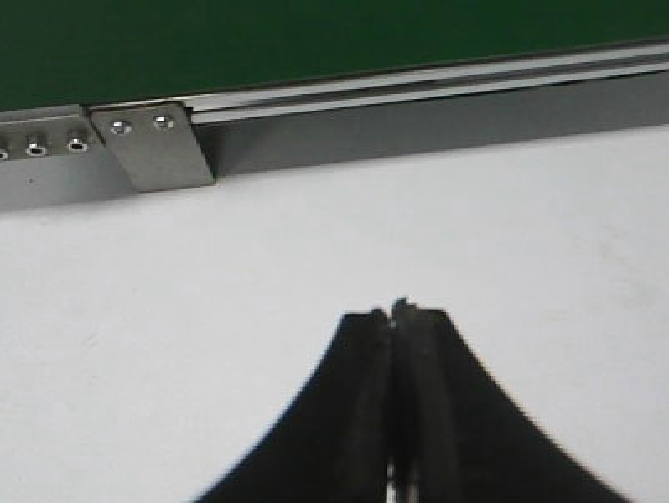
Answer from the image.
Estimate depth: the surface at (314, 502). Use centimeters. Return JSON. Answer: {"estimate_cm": 6.8}
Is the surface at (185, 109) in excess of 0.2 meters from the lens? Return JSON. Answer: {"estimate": true}
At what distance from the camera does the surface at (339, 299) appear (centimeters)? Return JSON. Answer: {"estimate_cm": 35.1}
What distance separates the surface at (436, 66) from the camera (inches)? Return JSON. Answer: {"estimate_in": 12.1}
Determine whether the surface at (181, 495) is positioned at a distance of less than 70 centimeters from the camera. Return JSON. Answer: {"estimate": true}
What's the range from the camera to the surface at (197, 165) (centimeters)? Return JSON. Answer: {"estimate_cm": 35.2}
